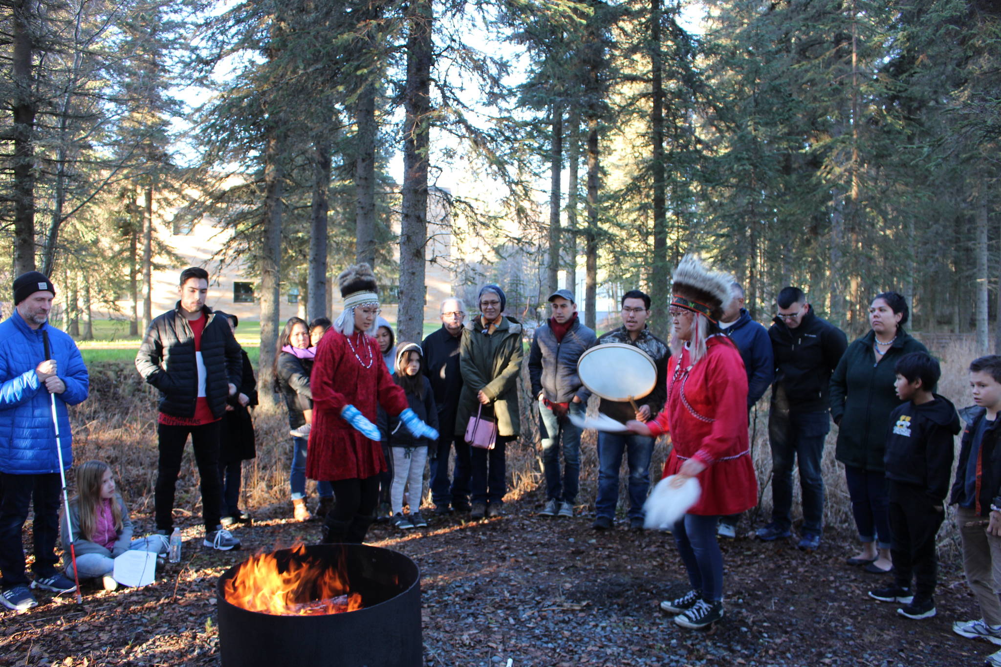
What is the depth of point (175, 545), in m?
5.086
